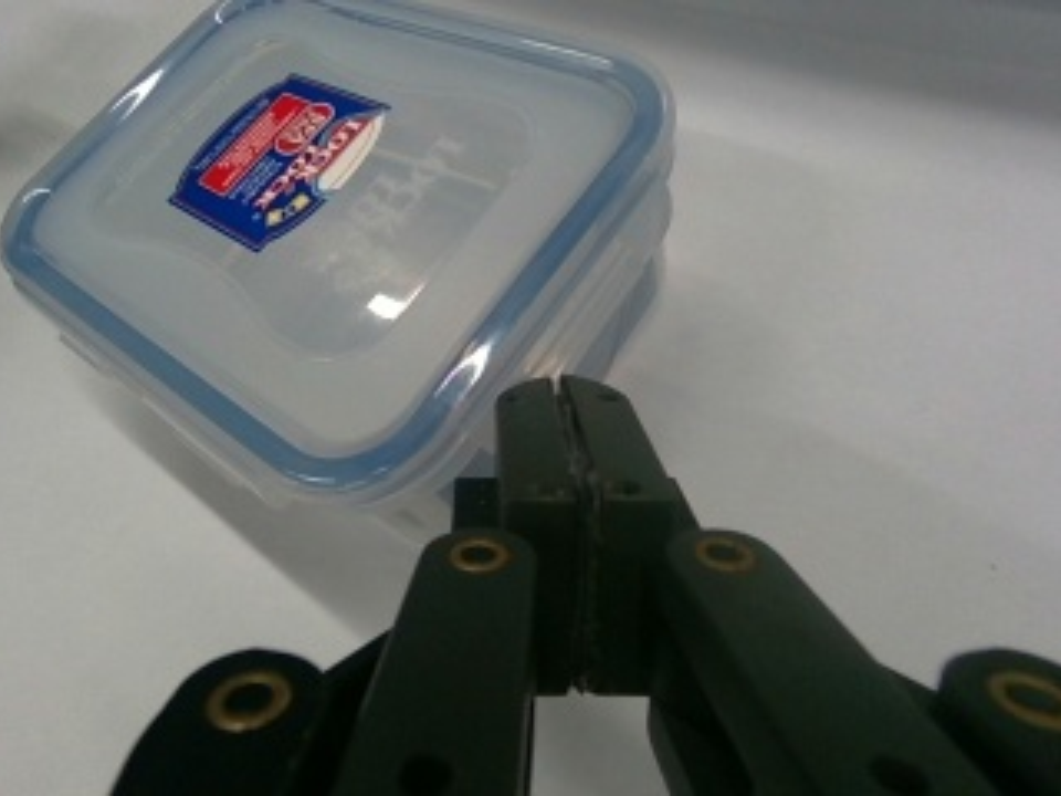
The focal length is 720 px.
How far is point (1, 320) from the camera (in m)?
0.220
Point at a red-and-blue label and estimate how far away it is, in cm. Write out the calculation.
Location: (283, 154)
Opposite edges: (218, 226), (341, 91)
Size in the image = sqrt((341 - 218)^2 + (226 - 91)^2) = 183 px
Actual size: about 3.5 cm
Distance from the camera = focal length * actual size / size in the image = 720 * 3.5 / 183 = 13.8 cm
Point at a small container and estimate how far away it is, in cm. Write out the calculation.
Location: (333, 240)
Opposite edges: (167, 419), (556, 43)
Size in the image = sqrt((556 - 167)^2 + (419 - 43)^2) = 541 px
Actual size: about 9.5 cm
Distance from the camera = focal length * actual size / size in the image = 720 * 9.5 / 541 = 12.6 cm
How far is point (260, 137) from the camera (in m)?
0.140
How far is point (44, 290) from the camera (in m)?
0.139
